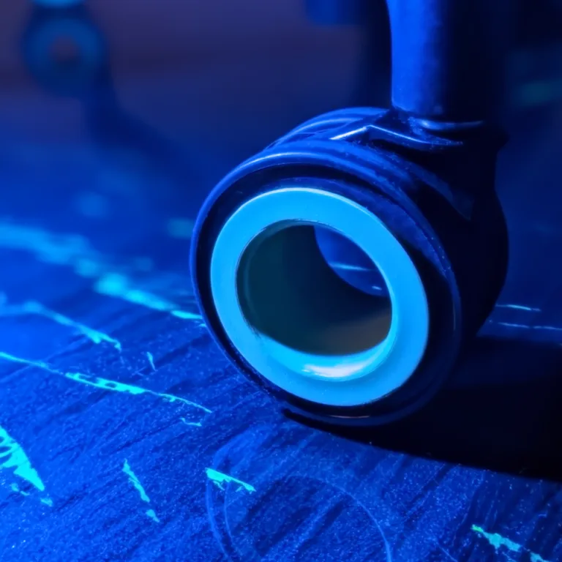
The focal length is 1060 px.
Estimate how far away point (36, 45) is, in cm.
26.0
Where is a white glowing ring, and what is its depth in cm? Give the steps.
Location: (362, 364)
Endpoints: (244, 204), (397, 386)
Apparent size = sqrt((397 - 244)**2 + (386 - 204)**2) = 238 px
Actual size ~ 3.9 cm
Depth = focal length * actual size / apparent size = 1060 * 3.9 / 238 = 17.4 cm
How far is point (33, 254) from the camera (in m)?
0.27
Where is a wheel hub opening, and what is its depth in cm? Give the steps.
Location: (308, 296)
Endpoints: (245, 250), (377, 345)
Apparent size = sqrt((377 - 245)**2 + (345 - 250)**2) = 163 px
Actual size ~ 3.0 cm
Depth = focal length * actual size / apparent size = 1060 * 3.0 / 163 = 19.5 cm
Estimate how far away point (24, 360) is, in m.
0.21
